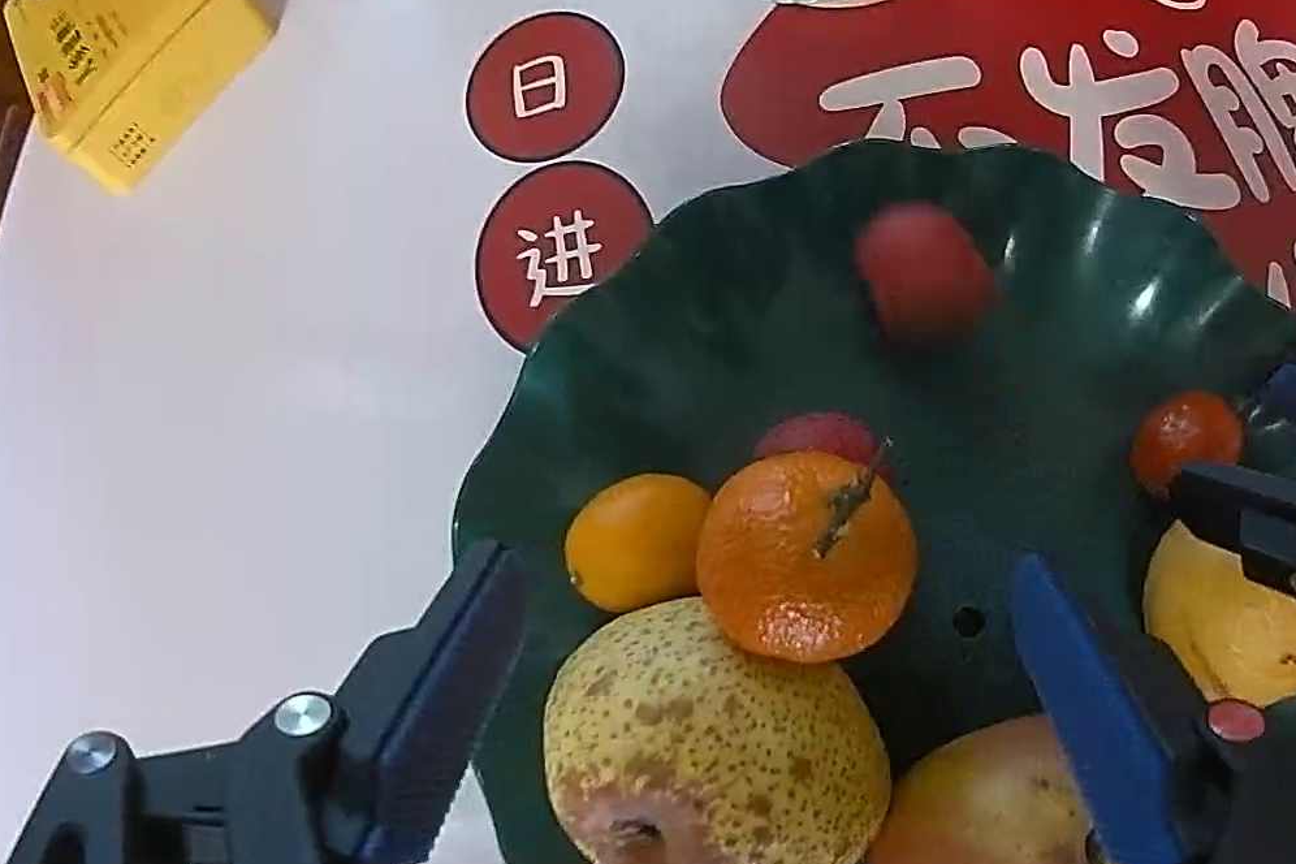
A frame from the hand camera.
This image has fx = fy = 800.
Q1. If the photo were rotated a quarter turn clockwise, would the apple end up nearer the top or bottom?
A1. bottom

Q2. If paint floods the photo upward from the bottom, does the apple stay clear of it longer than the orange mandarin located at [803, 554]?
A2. no

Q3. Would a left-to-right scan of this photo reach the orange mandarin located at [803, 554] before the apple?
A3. yes

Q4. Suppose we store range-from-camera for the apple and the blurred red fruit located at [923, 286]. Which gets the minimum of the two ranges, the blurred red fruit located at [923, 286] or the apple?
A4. the apple

